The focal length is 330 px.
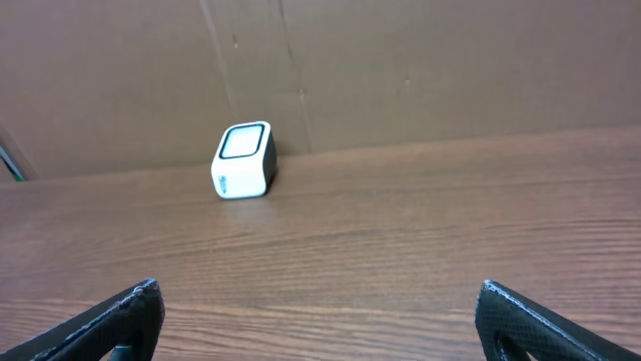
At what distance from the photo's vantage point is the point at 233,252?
411mm

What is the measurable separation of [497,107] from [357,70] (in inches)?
9.68

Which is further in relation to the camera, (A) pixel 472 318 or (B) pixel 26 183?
(B) pixel 26 183

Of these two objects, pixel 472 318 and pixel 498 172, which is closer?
pixel 472 318

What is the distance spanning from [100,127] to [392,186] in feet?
2.227

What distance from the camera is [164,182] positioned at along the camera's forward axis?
662 mm

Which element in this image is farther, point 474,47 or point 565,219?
point 474,47

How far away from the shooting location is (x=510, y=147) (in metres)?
0.514

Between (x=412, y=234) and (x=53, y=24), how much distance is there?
78.8 cm

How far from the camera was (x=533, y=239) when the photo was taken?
0.335m

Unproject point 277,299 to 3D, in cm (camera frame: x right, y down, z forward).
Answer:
(-4.0, 12.3, 33.0)

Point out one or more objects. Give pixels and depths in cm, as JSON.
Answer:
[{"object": "brown cardboard wall", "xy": [401, 70], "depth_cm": 55.1}]

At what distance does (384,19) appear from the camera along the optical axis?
0.520 metres

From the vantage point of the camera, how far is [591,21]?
466 mm

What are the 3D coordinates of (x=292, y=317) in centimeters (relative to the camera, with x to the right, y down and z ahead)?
(-2.3, 13.1, 30.7)

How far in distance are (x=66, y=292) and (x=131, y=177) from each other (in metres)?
0.358

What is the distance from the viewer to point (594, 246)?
31.2 cm

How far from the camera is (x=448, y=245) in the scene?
1.152 feet
